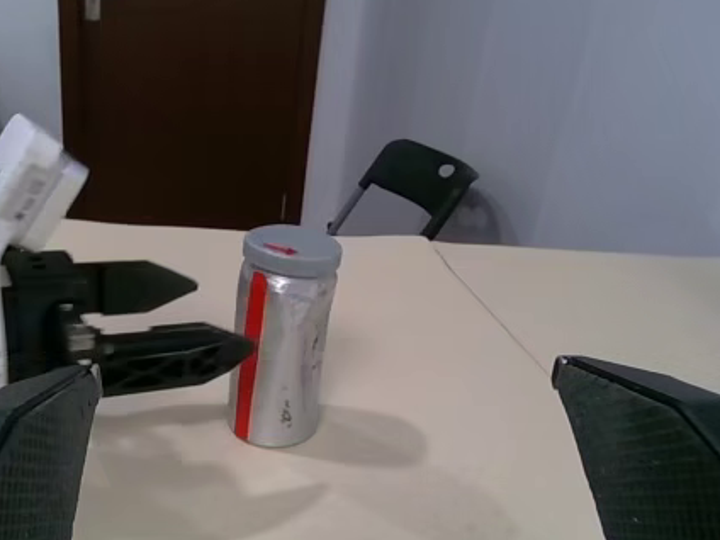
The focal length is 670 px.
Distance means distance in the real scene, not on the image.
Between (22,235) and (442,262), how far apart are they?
466 millimetres

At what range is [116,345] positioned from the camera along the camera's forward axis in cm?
26.4

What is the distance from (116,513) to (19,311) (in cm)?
9.9

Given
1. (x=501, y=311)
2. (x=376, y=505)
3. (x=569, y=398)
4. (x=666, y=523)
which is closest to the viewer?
(x=666, y=523)

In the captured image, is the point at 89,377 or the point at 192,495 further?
the point at 192,495

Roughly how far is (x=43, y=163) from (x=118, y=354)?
8.0cm

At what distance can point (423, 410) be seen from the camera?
40.0 centimetres

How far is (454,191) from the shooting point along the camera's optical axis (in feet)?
4.03

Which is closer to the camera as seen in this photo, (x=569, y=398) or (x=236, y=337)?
(x=569, y=398)

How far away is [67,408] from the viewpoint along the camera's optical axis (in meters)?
0.08

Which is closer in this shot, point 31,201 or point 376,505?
point 31,201

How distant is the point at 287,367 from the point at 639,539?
261mm

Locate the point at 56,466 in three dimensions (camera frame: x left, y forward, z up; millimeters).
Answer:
(37, 77, -24)

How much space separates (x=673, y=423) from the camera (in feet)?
0.26

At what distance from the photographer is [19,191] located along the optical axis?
0.24 meters

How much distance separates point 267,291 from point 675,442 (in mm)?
258

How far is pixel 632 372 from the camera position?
3.64 inches

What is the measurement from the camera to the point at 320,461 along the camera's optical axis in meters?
0.34

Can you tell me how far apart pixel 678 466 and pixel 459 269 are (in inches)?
22.62

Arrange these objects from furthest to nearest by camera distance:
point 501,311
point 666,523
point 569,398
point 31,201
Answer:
1. point 501,311
2. point 31,201
3. point 569,398
4. point 666,523

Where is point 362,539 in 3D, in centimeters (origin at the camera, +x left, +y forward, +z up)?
(-0.1, 29.2, -12.0)

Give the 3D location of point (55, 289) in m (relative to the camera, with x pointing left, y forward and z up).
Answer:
(0.122, 0.255, -0.007)

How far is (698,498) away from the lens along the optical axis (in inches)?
2.87
